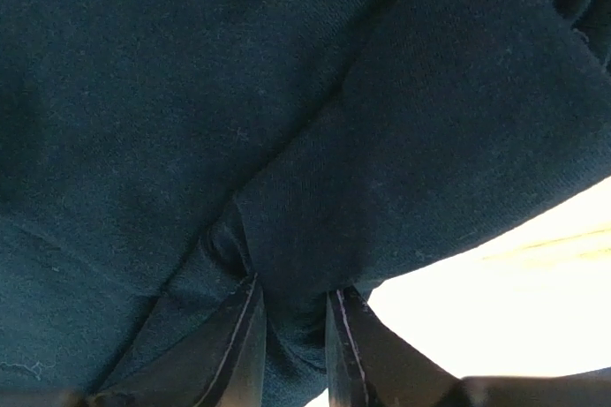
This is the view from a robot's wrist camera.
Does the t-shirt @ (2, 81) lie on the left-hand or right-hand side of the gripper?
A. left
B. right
A
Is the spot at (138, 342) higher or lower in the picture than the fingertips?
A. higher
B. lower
B
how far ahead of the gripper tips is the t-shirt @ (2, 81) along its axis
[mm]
16 mm.
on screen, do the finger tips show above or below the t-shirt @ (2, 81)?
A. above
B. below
B
